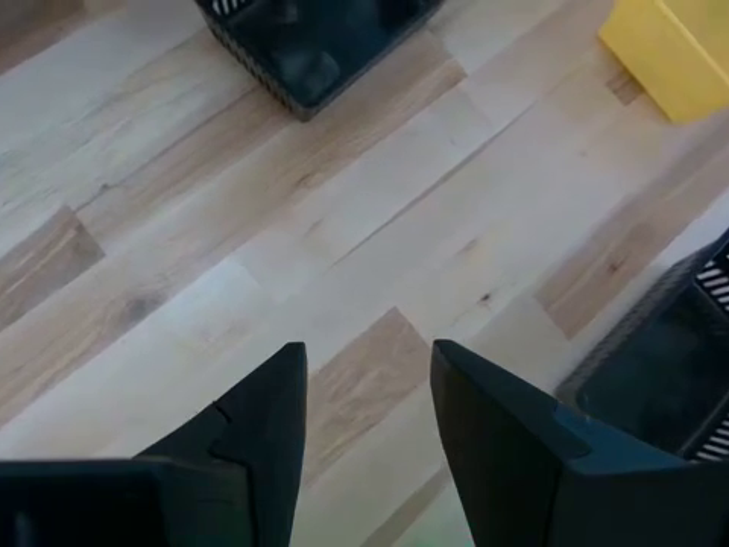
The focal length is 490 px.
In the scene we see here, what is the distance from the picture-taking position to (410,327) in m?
0.307

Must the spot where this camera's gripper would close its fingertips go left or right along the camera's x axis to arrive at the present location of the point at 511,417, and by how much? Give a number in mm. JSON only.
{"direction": "right", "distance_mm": 20}

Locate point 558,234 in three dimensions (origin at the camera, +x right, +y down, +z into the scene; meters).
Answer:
(0.128, -0.026, 0.340)

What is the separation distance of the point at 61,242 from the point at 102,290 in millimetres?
38

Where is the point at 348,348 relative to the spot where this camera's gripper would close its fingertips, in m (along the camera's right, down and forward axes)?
(-0.011, 0.025, 0.187)

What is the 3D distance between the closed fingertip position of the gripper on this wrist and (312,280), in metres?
0.194

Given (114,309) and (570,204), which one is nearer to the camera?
(114,309)

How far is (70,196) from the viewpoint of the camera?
0.918ft

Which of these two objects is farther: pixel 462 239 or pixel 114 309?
pixel 462 239

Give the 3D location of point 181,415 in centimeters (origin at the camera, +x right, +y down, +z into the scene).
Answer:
(-10.4, 8.1, 27.0)

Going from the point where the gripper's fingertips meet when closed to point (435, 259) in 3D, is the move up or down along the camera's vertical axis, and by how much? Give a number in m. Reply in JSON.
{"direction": "up", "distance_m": 0.029}

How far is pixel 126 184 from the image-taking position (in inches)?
11.34

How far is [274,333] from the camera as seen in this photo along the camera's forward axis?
0.950 feet

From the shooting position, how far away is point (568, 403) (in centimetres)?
29.4

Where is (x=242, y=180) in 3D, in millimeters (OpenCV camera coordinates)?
(-77, -58, 303)

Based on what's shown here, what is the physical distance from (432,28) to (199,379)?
0.284 m

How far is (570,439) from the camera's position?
6.5 cm

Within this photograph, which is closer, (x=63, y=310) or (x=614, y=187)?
(x=63, y=310)

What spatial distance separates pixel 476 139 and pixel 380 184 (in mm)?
76

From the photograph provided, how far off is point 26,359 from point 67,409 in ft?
0.121

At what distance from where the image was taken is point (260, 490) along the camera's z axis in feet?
0.204

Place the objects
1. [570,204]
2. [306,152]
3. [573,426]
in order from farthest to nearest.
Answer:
[570,204], [306,152], [573,426]

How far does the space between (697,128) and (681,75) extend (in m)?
0.058

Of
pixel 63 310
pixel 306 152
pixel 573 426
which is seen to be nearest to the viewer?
pixel 573 426

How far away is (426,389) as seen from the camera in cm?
30.2

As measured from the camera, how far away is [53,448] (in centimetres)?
25.3

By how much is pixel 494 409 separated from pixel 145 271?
0.254 metres
